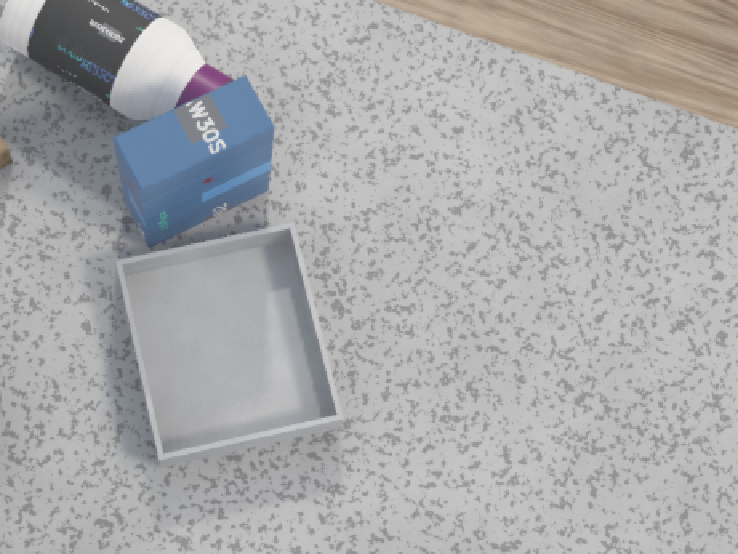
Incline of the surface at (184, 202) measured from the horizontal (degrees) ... 90 deg
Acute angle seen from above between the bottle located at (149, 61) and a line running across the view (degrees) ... 31 deg
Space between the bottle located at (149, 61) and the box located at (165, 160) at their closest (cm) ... 0.5 cm
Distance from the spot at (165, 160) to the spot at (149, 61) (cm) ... 6.6 cm
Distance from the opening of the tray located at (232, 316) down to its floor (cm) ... 1.8 cm
